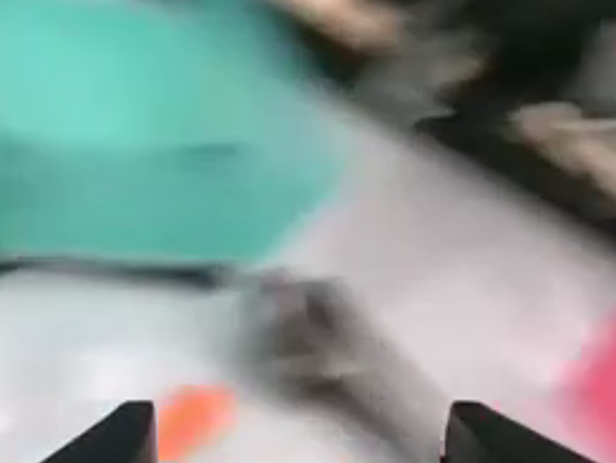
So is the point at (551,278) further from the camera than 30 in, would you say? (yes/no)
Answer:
No
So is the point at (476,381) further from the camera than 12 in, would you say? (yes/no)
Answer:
Yes
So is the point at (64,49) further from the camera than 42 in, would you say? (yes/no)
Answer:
No
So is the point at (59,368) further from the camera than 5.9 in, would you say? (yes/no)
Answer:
Yes
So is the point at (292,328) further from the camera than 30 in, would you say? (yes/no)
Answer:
No
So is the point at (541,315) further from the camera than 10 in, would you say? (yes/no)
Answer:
Yes
